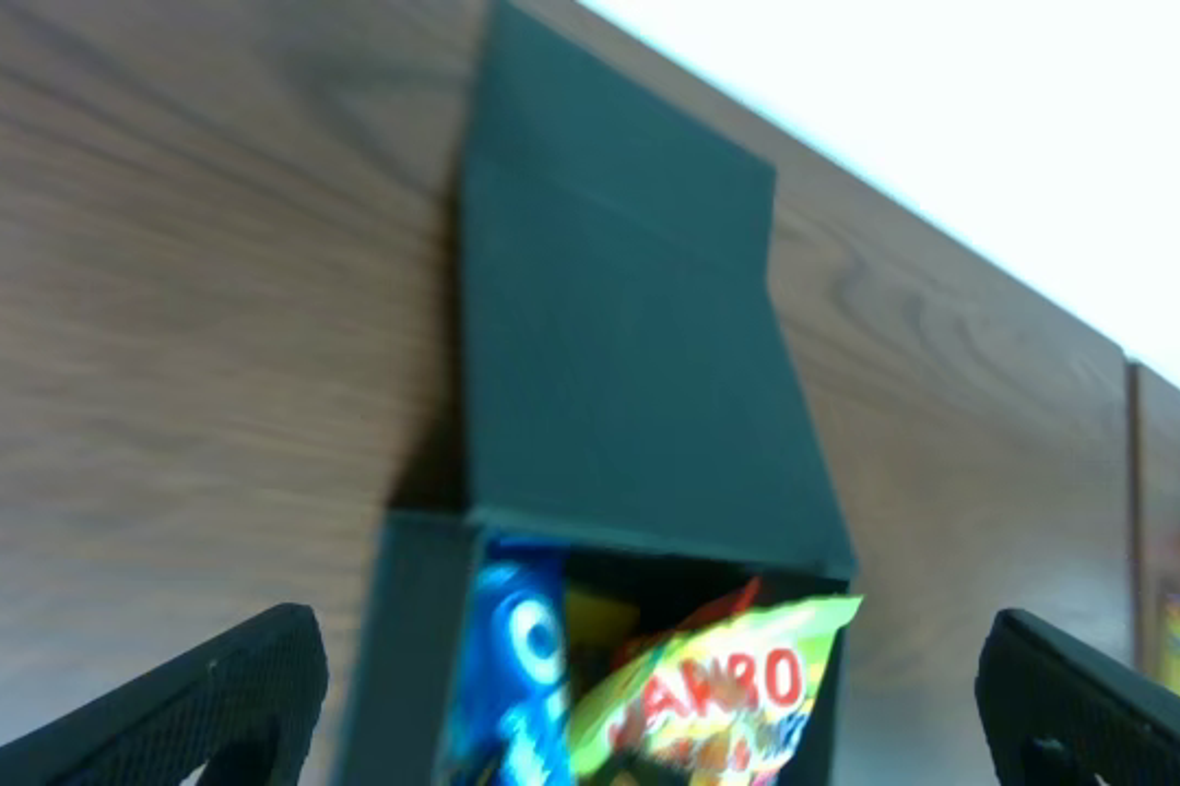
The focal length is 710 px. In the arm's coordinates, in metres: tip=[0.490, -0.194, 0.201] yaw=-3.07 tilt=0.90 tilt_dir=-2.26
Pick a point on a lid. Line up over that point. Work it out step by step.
Lid: pixel (643, 446)
Going straight down, the gripper lands at: (260, 548)
Error right in the picture ≈ 0.120 m
Error up in the picture ≈ 0.041 m
Picture right, in the arm's axes = (cos(yaw), sin(yaw)) = (cos(-3.07), sin(-3.07)) = (-0.997, -0.072)
Picture up, in the arm's axes = (-sin(yaw), cos(yaw)) = (0.072, -0.997)
Move = error right * picture right + error up * picture up = 0.120 * (-0.997, -0.072) + 0.041 * (0.072, -0.997) = (-0.117, -0.050) m
New position = tip + move = (0.490, -0.194) + (-0.117, -0.050) = (0.373, -0.244) m
Distance to move = sqrt((-0.117)^2 + (-0.050)^2) = 0.127 m
Already lined up (within 0.02 m)? 0.127 >= 0.02, so no
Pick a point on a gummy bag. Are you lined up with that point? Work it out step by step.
Gummy bag: pixel (706, 701)
Going straight down, the gripper lands at: (260, 548)
Error right in the picture ≈ 0.137 m
Error up in the picture ≈ -0.056 m
Picture right, in the arm's axes = (cos(yaw), sin(yaw)) = (cos(-3.07), sin(-3.07)) = (-0.997, -0.072)
Picture up, in the arm's axes = (-sin(yaw), cos(yaw)) = (0.072, -0.997)
Move = error right * picture right + error up * picture up = 0.137 * (-0.997, -0.072) + (-0.056) * (0.072, -0.997) = (-0.141, 0.046) m
New position = tip + move = (0.490, -0.194) + (-0.141, 0.046) = (0.349, -0.148) m
Distance to move = sqrt((-0.141)^2 + 0.046^2) = 0.148 m
Lined up (within 0.02 m)? 0.148 >= 0.02, so no
